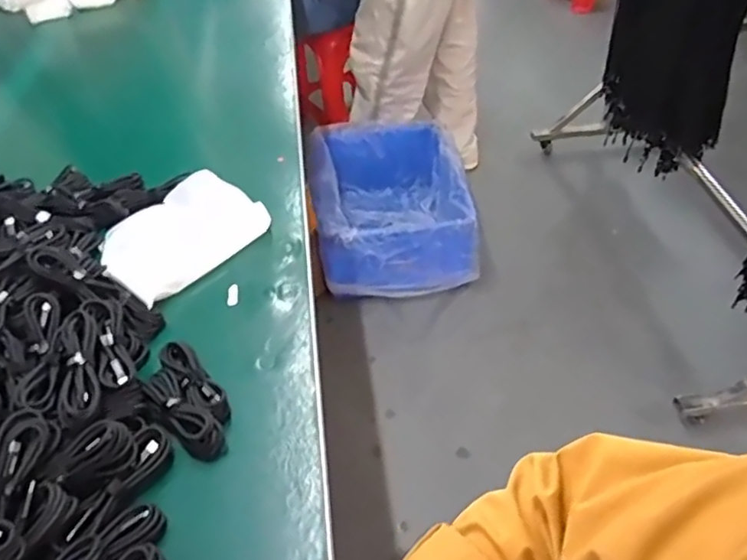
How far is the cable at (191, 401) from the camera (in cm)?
55.3
